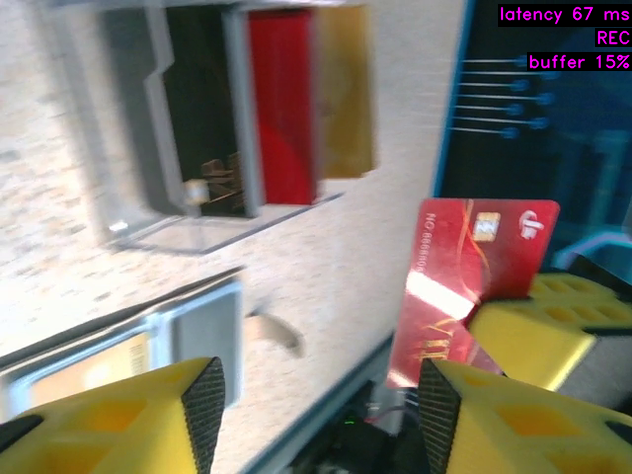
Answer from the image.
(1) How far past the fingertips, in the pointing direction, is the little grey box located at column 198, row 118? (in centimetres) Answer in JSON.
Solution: {"value_cm": 9.8}
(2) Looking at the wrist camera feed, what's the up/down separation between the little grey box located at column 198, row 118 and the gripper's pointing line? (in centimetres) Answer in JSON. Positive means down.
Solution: {"down_cm": -4.4}
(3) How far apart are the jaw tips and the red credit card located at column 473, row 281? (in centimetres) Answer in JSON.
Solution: {"value_cm": 8.1}
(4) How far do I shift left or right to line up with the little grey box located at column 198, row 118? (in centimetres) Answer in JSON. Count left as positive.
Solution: {"left_cm": 5.2}
